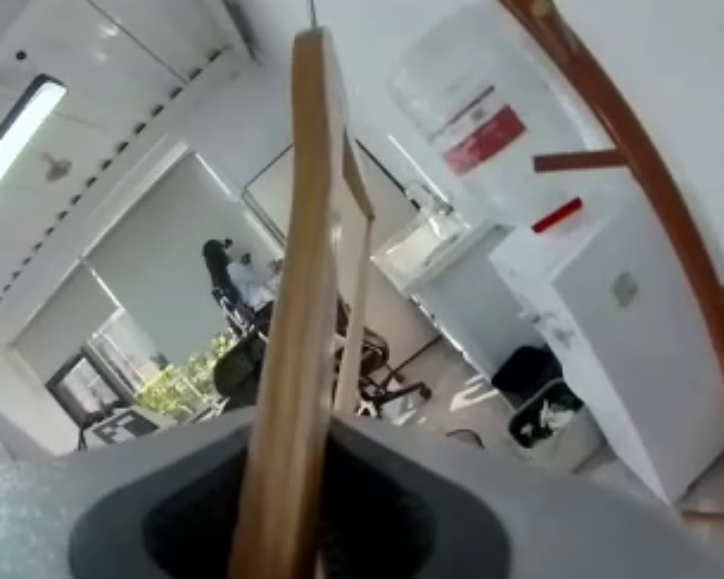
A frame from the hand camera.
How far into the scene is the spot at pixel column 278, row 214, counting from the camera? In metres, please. 2.667 metres
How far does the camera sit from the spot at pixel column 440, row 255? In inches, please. 52.3 inches
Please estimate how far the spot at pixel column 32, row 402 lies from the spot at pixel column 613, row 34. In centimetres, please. 545.2 centimetres
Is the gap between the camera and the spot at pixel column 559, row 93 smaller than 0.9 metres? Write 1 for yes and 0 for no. 1
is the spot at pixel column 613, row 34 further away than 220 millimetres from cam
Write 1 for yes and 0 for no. 1
